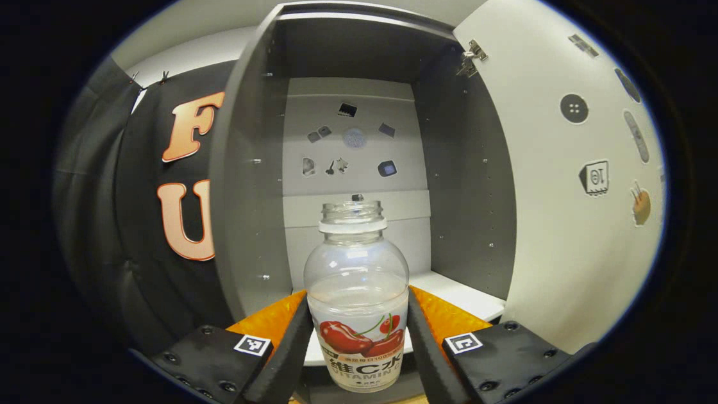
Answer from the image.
Input: depth of the point at (242, 165)
Output: 19.7cm.
Input: what is distance of the bottle at (357, 296) to the camera
Output: 9.6cm.
Input: The point at (498, 259): less than 14cm from camera? (yes/no)
Output: No.
Input: Does the point at (371, 170) lie beyond 70cm of the camera? (yes/no)
Output: No.
Input: Say the depth of the point at (227, 319).
Output: 52.4cm.
